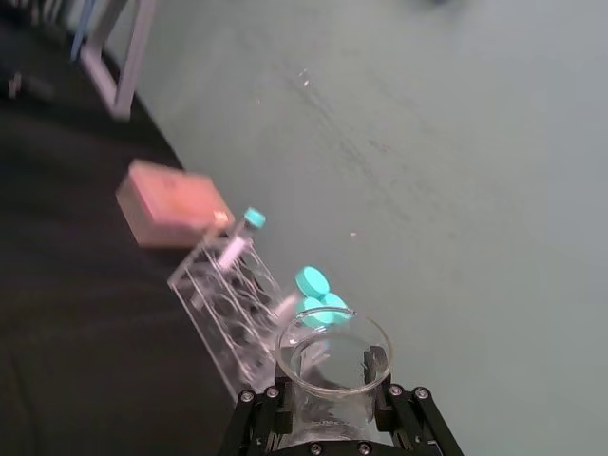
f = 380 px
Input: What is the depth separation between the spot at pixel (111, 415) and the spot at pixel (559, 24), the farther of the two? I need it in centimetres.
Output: 28.5
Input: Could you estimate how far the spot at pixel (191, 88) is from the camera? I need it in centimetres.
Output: 101.7
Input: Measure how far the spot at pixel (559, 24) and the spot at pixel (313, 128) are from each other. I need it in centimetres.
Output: 44.9
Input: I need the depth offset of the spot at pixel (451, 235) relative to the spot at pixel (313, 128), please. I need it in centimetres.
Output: -15.3
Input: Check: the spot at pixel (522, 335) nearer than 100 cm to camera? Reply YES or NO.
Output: YES
